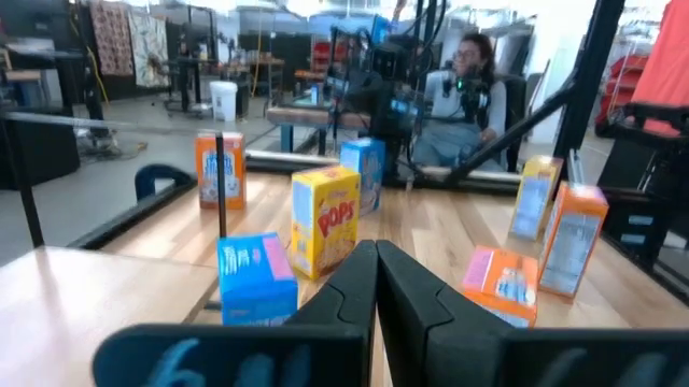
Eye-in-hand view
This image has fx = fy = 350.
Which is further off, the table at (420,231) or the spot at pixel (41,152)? The spot at pixel (41,152).
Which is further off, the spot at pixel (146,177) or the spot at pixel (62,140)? The spot at pixel (62,140).
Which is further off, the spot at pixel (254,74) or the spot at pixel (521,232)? The spot at pixel (254,74).
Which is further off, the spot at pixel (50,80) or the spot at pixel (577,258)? The spot at pixel (50,80).
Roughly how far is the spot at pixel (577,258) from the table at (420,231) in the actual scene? 22 cm.
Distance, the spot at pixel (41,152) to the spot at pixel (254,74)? 249 cm.
